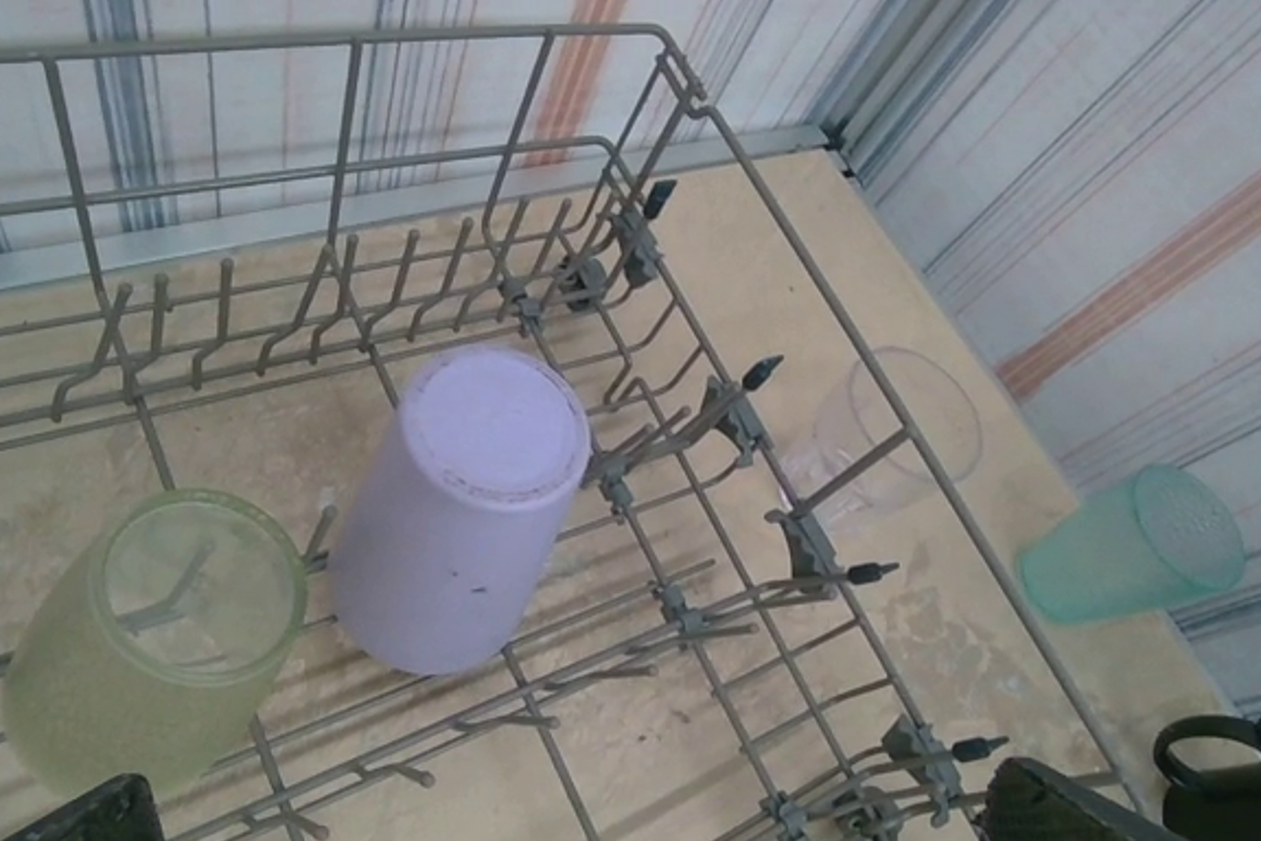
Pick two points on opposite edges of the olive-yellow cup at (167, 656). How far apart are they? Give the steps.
True size ≈ 6.6 cm
Endpoints: (51, 592), (258, 706)
Size in pixels = √((258 − 51)² + (706 − 592)²) = 236 px
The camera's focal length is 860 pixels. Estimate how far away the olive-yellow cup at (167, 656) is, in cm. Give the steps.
Distance from the camera = focal length × true size / size in pixels = 860 × 6.6 / 236 = 24.1 cm
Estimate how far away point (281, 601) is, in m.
0.244
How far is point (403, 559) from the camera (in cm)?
28.8
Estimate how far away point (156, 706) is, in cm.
22.9
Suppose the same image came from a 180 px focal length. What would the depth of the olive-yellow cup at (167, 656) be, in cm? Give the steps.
Distance from the camera = focal length × true size / size in pixels = 180 × 6.6 / 236 = 5.0 cm
